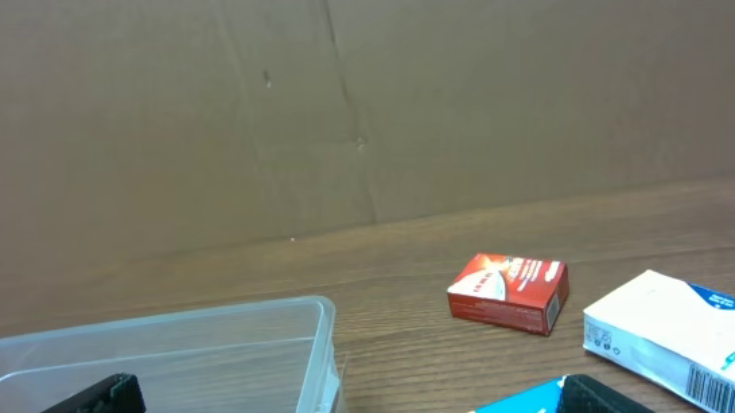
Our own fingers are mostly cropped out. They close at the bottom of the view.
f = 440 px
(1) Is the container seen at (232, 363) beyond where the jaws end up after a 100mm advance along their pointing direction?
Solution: Yes.
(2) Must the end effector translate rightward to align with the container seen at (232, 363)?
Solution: No.
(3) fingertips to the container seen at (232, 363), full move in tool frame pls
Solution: Left 90mm, down 164mm, forward 203mm.
